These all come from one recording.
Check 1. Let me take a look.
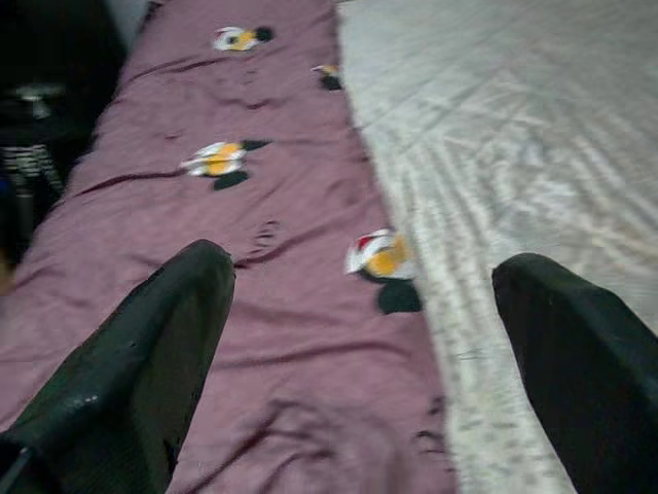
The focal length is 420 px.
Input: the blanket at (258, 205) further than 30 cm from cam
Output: Yep.
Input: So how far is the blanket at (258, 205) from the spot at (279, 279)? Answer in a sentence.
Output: The spot at (279, 279) lies at a distance from the blanket at (258, 205) of about 13.8 cm.
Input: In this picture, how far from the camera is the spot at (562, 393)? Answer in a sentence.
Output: The spot at (562, 393) is at a depth of 7.6 cm.
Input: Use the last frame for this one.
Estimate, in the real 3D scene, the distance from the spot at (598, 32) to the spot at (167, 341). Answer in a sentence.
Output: distance from the spot at (598, 32) to the spot at (167, 341) is roughly 105.2 cm
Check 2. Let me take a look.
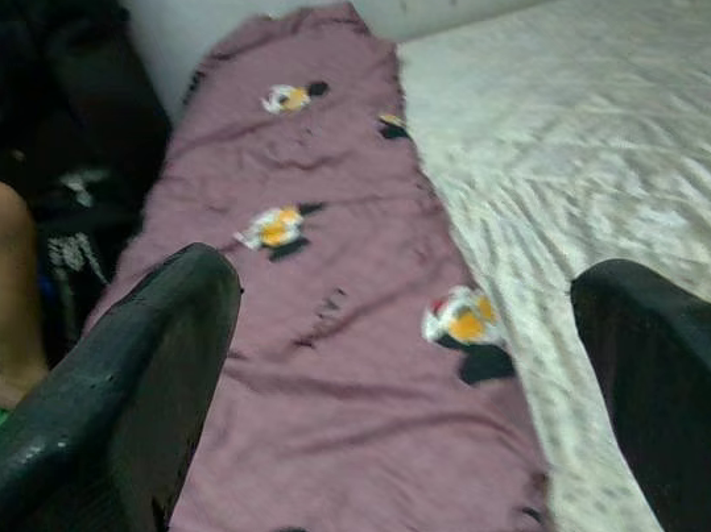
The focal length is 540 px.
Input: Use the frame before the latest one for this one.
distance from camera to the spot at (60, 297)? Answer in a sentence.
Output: The spot at (60, 297) sits 48.7 cm from the camera.
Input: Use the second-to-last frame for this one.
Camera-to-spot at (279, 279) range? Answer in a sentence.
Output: The distance from the camera to the spot at (279, 279) is 46.3 cm.
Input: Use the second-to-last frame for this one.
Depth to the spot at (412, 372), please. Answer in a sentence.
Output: The camera is separated from the spot at (412, 372) by 36.7 cm.
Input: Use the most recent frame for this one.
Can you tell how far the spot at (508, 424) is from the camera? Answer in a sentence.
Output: From where the picture was taken, the spot at (508, 424) is about 42.0 cm away.
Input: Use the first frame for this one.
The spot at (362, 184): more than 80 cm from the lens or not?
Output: Nope.
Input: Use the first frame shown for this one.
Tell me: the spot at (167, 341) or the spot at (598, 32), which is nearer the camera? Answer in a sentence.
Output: Out of the spot at (167, 341) and the spot at (598, 32), closest to the camera is the spot at (167, 341).
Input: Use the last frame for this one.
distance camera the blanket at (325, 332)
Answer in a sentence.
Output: The blanket at (325, 332) has a depth from the camera of 56.1 cm.
